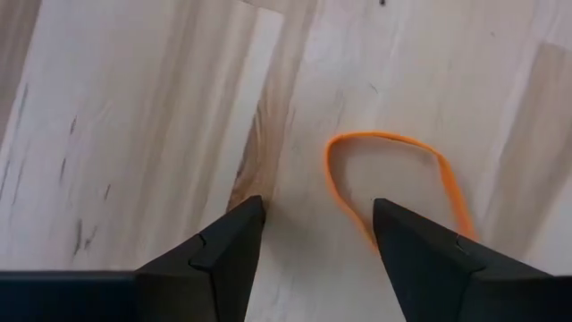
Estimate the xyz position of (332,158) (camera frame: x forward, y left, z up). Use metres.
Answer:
(0.088, -0.013, 0.001)

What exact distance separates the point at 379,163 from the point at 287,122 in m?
0.030

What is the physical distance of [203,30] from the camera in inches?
3.36

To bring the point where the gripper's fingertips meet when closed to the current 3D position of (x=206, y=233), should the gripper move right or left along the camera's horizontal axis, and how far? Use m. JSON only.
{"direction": "left", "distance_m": 0.030}

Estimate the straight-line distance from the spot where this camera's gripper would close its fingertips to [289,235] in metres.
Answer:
0.022

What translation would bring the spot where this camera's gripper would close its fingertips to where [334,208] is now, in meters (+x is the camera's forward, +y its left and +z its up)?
(-0.020, -0.004, 0.005)

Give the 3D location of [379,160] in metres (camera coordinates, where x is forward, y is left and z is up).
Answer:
(0.087, -0.027, 0.001)

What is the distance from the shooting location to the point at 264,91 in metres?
0.086

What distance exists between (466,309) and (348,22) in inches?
3.01

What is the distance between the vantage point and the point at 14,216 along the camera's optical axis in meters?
0.095

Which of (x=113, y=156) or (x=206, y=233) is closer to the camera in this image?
(x=206, y=233)

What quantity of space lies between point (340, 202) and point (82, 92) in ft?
0.285

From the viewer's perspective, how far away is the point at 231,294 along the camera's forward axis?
0.220ft

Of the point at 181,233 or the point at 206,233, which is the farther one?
the point at 181,233

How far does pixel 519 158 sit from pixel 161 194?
4.31 inches

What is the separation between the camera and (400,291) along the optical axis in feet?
0.266

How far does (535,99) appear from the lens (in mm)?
83

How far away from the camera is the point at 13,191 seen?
0.308 ft

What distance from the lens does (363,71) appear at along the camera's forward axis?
84 millimetres

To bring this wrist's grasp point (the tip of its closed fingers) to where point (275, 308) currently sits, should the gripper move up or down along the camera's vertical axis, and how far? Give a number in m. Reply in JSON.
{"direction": "down", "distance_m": 0.028}

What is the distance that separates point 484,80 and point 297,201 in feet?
0.214

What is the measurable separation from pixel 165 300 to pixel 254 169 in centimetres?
5.2

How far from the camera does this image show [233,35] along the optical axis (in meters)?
0.085

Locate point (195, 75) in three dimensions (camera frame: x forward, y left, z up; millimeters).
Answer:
(87, 28, 26)
